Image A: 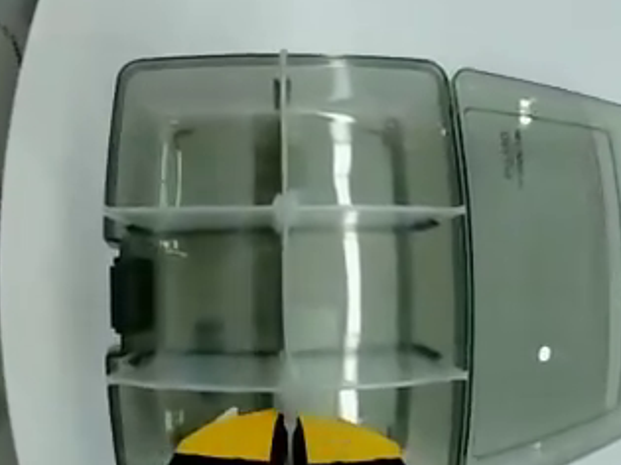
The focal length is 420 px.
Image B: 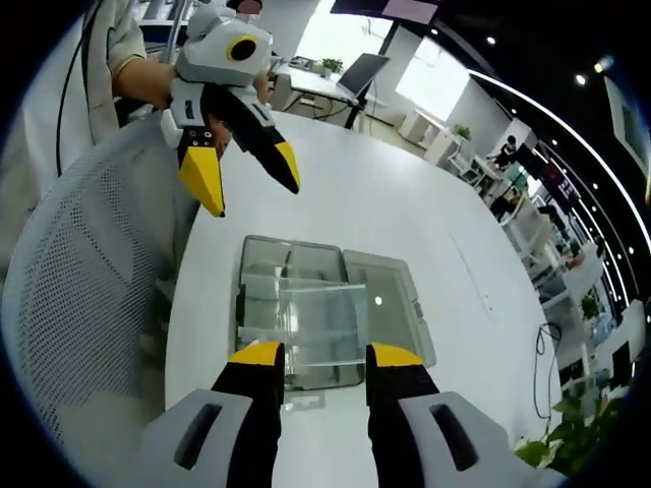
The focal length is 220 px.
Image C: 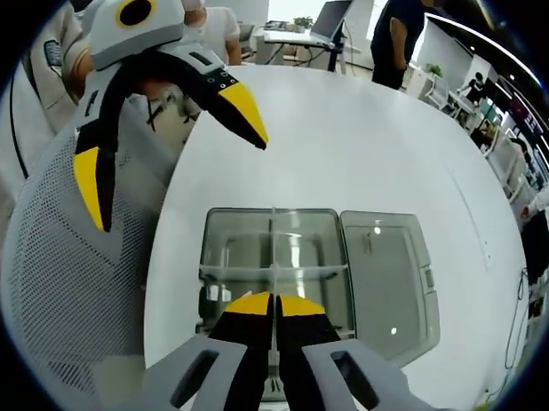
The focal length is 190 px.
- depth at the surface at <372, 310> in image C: 13.2 cm
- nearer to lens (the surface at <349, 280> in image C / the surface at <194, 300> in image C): the surface at <349, 280> in image C
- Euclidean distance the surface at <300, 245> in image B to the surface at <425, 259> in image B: 27.2 cm
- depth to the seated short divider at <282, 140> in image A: 17.4 cm
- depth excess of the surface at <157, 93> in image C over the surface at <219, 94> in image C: 3.0 cm
